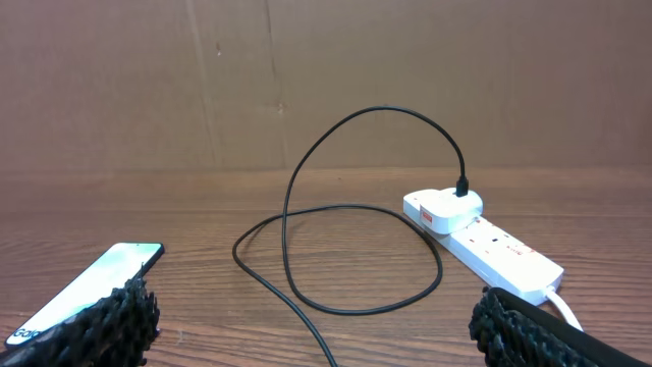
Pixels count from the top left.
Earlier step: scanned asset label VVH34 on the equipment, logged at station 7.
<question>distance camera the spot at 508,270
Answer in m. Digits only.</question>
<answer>0.321</answer>
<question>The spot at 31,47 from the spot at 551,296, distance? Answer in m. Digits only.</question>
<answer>0.919</answer>
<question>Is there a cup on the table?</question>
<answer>No, there is no cup in view.</answer>
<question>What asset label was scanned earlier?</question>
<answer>VVH34</answer>
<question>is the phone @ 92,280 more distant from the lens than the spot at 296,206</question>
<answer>no</answer>
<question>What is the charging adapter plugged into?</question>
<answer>The charging adapter is plugged into the white power strip.</answer>
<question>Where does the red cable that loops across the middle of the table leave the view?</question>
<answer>The cable is black, and it leaves at the bottom edge.</answer>
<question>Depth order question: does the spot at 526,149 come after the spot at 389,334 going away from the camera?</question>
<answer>yes</answer>
